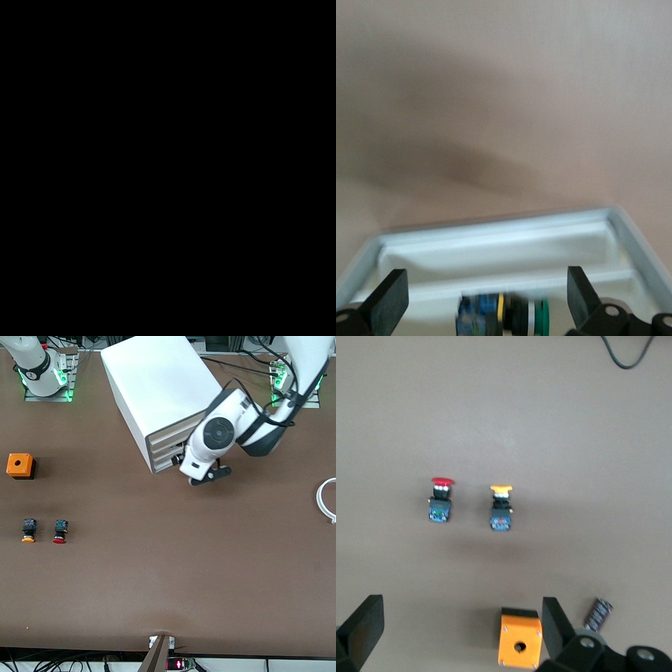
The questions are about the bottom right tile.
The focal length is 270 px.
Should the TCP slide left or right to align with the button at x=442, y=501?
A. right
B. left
B
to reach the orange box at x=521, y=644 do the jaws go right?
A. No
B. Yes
B
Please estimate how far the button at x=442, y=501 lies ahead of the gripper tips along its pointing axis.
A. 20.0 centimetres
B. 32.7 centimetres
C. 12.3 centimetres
B
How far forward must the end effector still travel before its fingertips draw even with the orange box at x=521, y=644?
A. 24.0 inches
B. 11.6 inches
B
